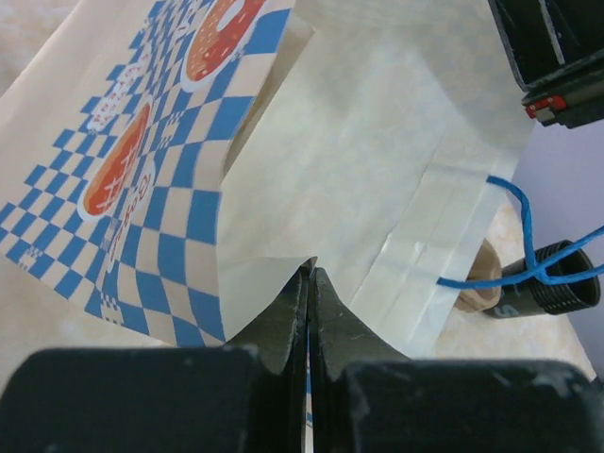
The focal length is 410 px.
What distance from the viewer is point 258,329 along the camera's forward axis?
89mm

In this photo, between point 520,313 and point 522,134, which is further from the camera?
point 520,313

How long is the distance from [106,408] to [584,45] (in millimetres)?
238

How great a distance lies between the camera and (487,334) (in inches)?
23.12

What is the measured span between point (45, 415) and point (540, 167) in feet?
2.951

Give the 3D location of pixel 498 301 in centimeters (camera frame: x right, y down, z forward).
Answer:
(27.5, 10.5, 56.2)

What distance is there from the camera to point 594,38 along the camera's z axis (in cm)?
18.3

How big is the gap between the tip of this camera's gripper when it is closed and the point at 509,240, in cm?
66.8

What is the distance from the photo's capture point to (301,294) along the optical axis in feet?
0.379

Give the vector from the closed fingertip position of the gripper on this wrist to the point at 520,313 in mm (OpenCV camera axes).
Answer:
(296, 100, 399)

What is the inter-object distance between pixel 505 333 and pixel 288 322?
0.616 meters

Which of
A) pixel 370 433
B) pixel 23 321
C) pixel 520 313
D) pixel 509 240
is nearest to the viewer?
pixel 370 433

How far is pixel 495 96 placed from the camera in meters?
0.242

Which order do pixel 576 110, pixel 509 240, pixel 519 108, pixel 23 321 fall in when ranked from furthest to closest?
1. pixel 509 240
2. pixel 23 321
3. pixel 519 108
4. pixel 576 110

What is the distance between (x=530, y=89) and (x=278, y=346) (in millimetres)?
206

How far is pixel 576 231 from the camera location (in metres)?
0.745

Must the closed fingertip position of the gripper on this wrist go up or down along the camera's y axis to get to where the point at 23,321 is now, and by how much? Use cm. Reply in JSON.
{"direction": "down", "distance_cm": 5.6}

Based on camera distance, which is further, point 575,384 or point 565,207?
point 565,207

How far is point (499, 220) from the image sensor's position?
2.361ft

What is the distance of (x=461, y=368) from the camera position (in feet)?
0.104

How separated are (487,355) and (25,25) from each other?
0.688m

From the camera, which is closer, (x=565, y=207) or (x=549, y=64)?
(x=549, y=64)

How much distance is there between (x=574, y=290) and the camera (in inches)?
20.71

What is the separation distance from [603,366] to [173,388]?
94.4 cm

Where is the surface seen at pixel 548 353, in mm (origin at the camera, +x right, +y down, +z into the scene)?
(397, 204, 643)

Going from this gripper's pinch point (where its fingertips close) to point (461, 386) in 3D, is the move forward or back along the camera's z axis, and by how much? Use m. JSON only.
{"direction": "back", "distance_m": 0.118}

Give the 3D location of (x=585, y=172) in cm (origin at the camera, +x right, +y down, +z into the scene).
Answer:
(51.0, -9.8, 71.7)
